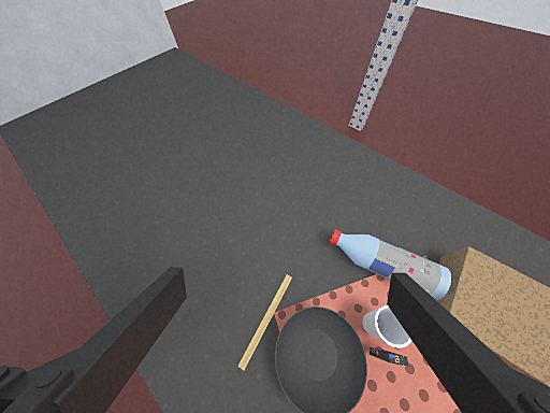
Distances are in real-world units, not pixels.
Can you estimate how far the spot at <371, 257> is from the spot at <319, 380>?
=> 0.21 meters
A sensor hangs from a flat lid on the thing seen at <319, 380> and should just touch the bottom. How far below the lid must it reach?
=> 0.04 meters
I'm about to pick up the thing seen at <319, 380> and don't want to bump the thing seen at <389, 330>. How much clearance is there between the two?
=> 0.02 meters
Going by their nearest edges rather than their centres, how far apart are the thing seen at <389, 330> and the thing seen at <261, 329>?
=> 0.14 meters
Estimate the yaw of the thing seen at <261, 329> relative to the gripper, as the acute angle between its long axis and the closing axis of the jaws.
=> 61°
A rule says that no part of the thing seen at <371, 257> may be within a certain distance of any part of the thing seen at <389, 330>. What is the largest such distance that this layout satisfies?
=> 0.06 meters
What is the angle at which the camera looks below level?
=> 60°
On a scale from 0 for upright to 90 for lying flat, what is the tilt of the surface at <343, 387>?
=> 52°
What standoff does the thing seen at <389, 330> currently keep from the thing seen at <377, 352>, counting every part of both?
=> 0.01 meters
